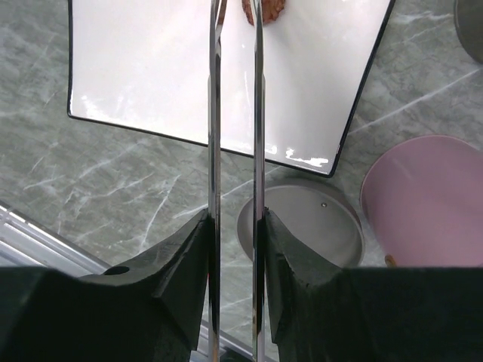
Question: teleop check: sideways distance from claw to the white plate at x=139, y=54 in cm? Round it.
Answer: About 8 cm to the left.

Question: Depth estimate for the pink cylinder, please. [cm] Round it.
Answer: That's 20 cm.

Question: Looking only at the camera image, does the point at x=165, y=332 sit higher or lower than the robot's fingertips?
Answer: In the camera image, the point at x=165, y=332 appears lower than the robot's fingertips.

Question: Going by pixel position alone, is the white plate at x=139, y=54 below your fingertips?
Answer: No.

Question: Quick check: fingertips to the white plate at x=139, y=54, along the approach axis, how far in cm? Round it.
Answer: Still 13 cm.

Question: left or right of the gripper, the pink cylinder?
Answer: Easy: right.

